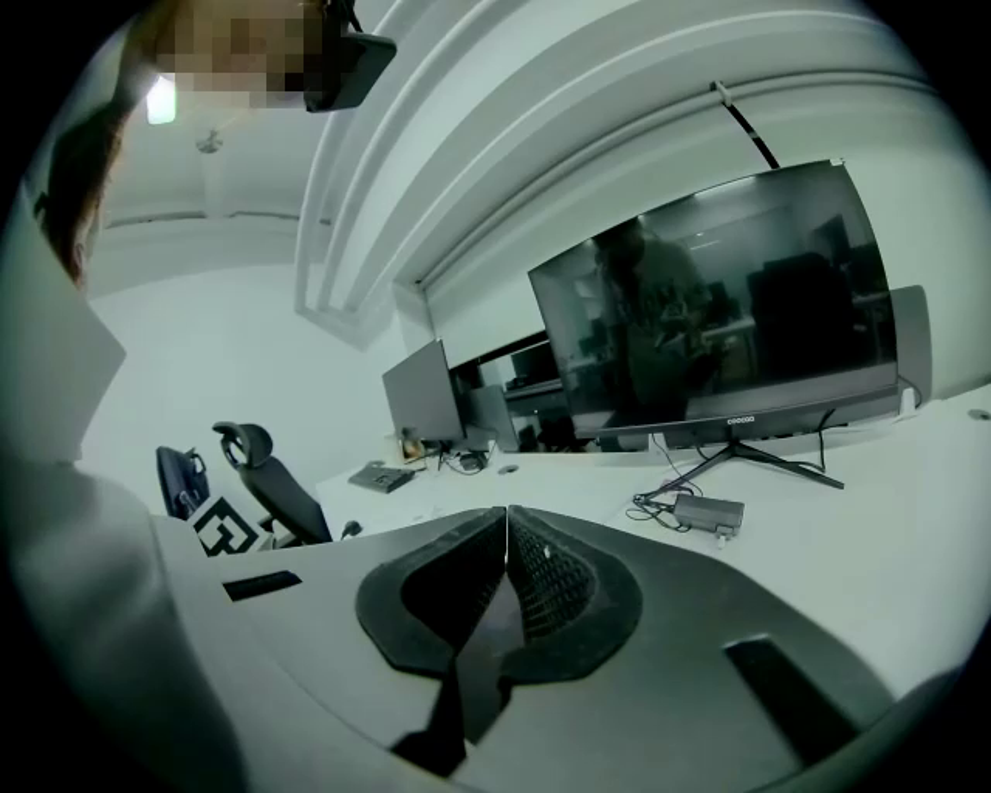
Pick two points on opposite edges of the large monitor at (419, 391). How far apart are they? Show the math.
Real span ≈ 35.6 cm
Endpoints: (410, 355), (432, 441)
Span in pixels = sqrt((432 - 410)^2 + (441 - 355)^2) = 89 px
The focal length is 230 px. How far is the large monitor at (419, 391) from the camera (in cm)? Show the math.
Distance = focal length * real span / span in pixels = 230 * 35.6 / 89 = 92.0 cm
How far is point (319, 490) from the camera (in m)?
0.90
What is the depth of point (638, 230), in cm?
29.1
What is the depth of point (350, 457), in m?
1.50
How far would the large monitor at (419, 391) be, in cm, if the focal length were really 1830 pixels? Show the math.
Distance = focal length * real span / span in pixels = 1830 * 35.6 / 89 = 732.0 cm
